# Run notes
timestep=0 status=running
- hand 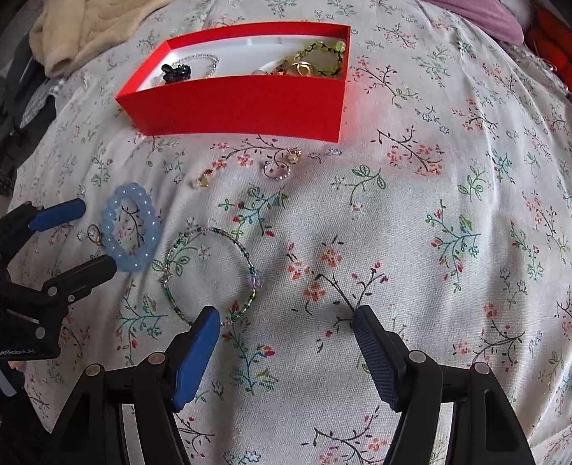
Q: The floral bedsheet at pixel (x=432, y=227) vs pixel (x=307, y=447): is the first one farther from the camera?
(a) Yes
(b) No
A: a
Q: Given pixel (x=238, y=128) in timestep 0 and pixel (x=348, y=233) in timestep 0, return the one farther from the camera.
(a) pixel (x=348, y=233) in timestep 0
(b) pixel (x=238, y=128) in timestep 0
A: b
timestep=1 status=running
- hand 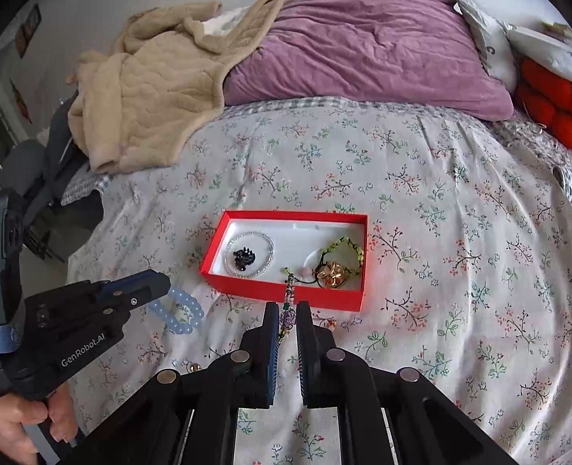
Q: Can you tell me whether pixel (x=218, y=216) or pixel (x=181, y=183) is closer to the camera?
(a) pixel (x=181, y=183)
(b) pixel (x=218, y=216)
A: b
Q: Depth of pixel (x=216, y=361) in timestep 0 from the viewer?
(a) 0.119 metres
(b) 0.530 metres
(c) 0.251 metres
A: a
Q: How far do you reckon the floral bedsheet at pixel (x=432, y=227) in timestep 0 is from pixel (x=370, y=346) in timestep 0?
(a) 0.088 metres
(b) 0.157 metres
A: a
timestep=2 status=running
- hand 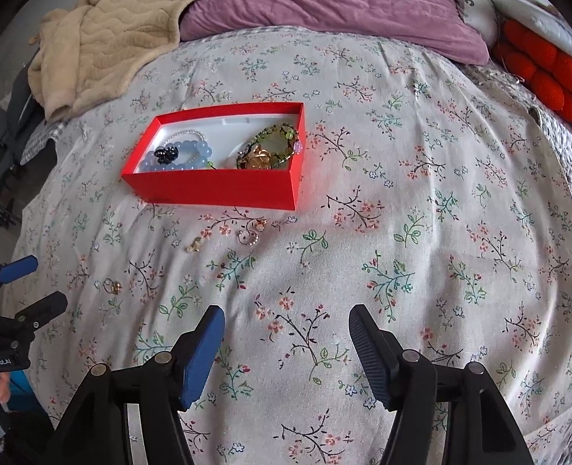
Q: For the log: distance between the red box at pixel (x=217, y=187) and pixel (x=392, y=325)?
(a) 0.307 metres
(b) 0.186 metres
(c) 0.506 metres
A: b
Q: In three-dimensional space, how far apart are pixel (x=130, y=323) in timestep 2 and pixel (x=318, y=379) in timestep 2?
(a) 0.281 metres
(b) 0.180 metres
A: b
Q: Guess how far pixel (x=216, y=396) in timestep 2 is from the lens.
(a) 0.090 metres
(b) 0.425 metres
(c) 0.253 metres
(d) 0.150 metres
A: d
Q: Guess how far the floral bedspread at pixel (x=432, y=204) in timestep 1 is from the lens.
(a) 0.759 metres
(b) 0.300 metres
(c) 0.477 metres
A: b
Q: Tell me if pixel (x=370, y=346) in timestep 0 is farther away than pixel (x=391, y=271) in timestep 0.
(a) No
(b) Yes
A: a
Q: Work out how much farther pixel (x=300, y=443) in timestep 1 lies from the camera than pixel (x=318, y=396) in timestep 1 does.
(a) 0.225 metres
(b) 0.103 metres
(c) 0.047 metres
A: b
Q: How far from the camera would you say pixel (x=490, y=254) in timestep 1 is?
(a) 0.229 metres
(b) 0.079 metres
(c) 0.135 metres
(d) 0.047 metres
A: a
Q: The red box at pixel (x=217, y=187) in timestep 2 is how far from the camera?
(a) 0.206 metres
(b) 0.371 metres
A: a
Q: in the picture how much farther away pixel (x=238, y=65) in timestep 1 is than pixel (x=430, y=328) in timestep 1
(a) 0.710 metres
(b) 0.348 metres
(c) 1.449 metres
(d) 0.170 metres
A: b
